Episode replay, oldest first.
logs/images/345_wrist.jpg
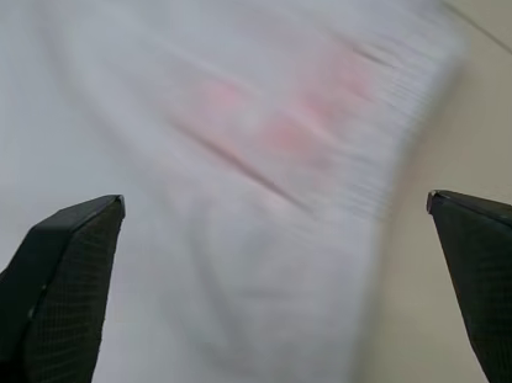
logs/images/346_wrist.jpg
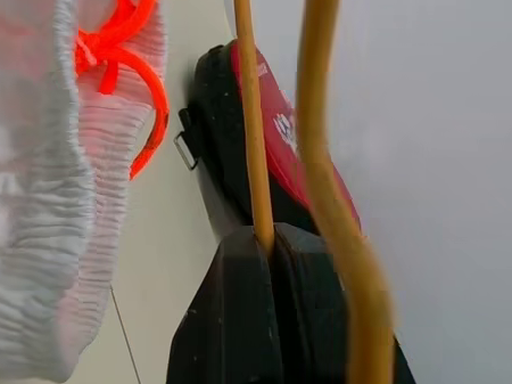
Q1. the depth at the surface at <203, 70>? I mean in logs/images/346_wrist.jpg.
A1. 43.0 cm

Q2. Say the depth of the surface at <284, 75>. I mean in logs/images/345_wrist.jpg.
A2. 24.2 cm

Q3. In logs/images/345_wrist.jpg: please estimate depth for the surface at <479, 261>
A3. 8.6 cm

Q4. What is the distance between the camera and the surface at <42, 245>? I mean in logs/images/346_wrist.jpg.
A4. 8.0 cm

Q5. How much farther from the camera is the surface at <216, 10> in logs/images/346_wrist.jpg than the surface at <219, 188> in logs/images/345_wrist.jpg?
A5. 39.0 cm

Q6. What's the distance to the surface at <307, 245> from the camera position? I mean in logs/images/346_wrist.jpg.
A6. 7.6 cm

